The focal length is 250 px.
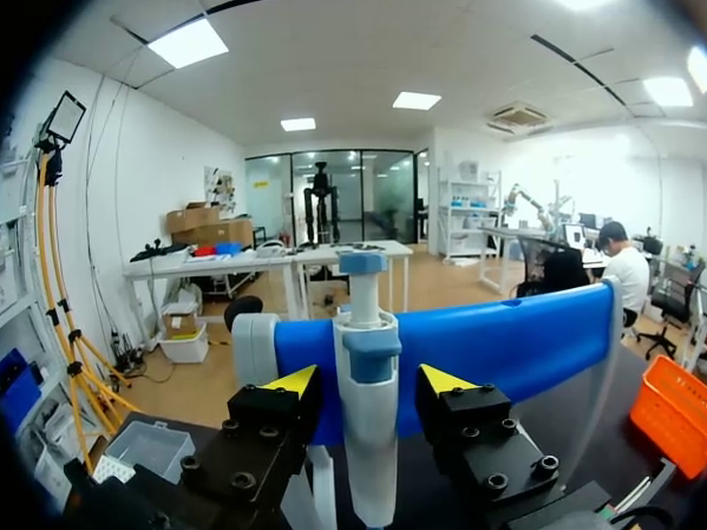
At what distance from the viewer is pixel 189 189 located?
2.955m

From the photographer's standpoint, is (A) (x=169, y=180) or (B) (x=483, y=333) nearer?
(B) (x=483, y=333)

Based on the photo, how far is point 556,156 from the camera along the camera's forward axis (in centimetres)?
389.9

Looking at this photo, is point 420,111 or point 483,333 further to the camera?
point 420,111

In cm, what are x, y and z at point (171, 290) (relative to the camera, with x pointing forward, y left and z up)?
(239.2, 216.1, -28.2)

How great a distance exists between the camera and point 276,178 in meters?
5.484

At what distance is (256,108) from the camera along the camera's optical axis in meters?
3.038

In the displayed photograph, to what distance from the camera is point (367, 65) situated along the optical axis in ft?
6.909

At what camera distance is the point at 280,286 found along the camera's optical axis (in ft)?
11.149

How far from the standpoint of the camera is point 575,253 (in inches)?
29.96

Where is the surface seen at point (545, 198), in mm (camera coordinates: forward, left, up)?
(4325, -4332, 1565)

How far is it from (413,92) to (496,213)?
279.0 centimetres

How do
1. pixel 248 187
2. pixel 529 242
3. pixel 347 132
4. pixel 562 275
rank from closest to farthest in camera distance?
pixel 562 275 → pixel 529 242 → pixel 347 132 → pixel 248 187

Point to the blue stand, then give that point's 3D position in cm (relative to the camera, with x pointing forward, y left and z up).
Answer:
(509, 346), at (11.5, -8.7, -4.5)

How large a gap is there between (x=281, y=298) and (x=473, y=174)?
3.913m

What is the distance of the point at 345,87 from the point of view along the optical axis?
8.892ft

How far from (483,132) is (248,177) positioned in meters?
5.329

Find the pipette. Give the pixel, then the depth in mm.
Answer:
(367,452), 84 mm

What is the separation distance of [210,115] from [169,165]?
1122mm
